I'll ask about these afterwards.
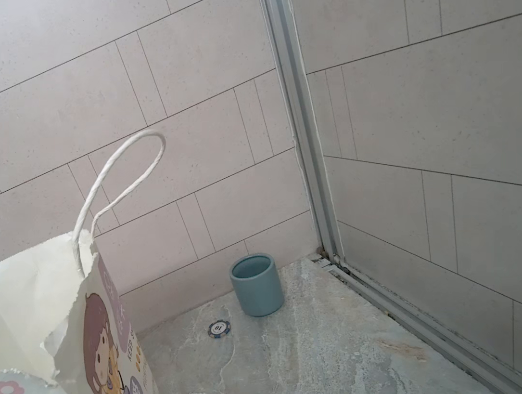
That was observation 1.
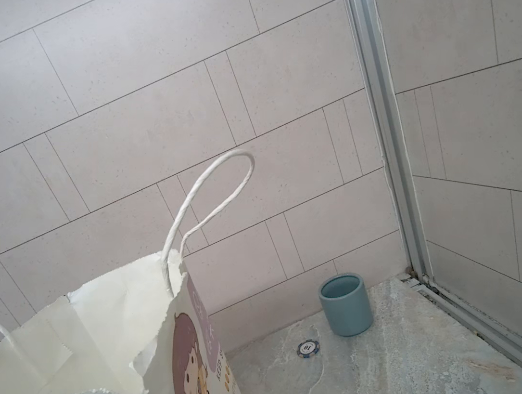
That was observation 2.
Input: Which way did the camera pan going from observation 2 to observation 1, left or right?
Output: Right
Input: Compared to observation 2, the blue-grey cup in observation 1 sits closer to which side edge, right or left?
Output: Left
